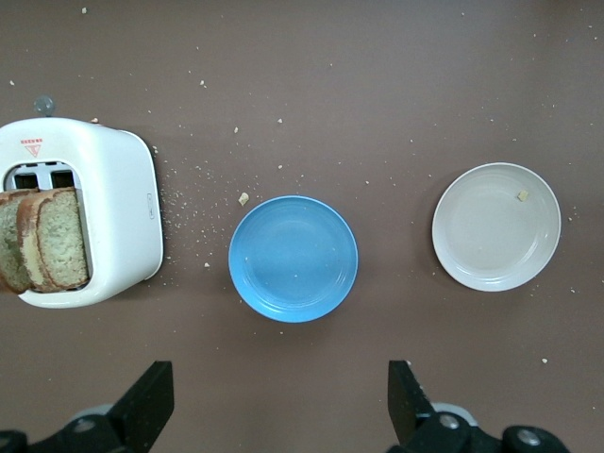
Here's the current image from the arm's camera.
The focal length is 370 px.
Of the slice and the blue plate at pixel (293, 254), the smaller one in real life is the slice.
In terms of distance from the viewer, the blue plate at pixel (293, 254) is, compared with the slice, farther.
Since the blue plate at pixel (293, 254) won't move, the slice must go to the right in the image to meet it.
